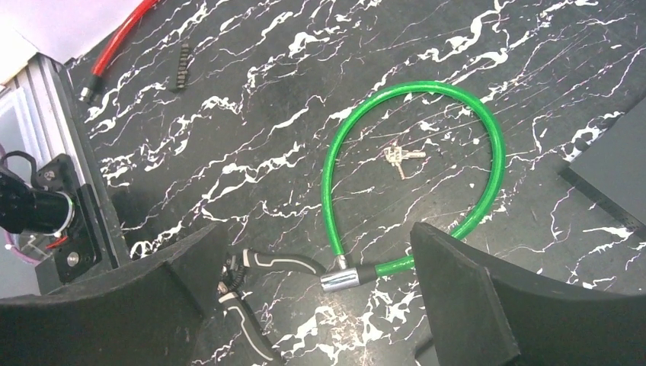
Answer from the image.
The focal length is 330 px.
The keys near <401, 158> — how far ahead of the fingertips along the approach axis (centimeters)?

approximately 17.9 centimetres

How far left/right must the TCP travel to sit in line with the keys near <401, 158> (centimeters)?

right: 9.2 centimetres

